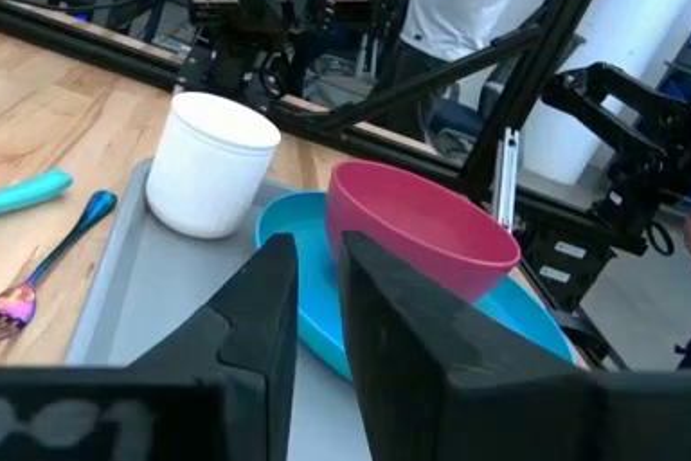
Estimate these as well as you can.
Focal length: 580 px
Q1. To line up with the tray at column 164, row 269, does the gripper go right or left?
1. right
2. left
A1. 2.

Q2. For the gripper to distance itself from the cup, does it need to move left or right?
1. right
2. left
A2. 1.

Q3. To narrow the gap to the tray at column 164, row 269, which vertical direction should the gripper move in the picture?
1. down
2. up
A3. 1.

